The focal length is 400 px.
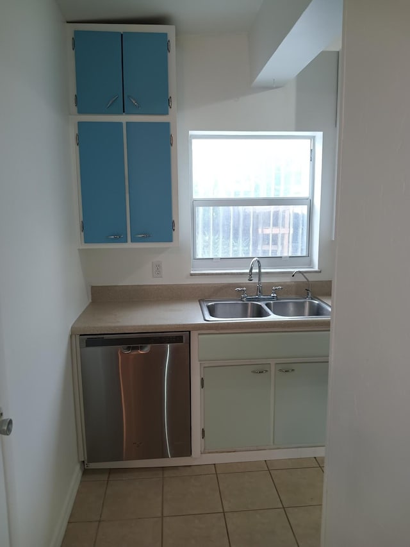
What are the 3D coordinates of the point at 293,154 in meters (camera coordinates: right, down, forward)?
(0.63, -0.85, 2.89)

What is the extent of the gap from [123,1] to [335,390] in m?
2.14

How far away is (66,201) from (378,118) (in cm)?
166

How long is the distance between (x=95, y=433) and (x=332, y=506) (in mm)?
1467

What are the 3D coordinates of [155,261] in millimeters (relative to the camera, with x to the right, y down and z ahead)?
(-338, -84, 2779)

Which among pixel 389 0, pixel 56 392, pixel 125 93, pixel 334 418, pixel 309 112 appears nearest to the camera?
pixel 389 0

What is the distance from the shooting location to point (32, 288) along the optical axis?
1.59 metres

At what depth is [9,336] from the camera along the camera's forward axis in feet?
4.43

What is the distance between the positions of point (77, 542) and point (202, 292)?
1.58 meters

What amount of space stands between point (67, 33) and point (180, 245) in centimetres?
140

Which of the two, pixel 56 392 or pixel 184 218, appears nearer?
pixel 56 392

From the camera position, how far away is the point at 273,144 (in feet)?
9.39

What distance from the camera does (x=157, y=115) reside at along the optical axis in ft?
7.70

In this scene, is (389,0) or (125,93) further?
(125,93)

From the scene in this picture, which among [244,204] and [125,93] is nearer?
[125,93]

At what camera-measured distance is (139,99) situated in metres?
2.32

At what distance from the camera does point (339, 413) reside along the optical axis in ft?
4.06

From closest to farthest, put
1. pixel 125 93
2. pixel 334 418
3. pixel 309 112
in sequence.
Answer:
1. pixel 334 418
2. pixel 125 93
3. pixel 309 112

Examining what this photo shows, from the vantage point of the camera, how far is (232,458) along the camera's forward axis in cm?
246

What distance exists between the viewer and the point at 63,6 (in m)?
2.11

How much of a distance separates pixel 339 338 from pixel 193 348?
1.20 metres

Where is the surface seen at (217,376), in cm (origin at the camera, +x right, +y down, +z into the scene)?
(7, 60, 235)

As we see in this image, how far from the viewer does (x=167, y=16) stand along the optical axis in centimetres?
229
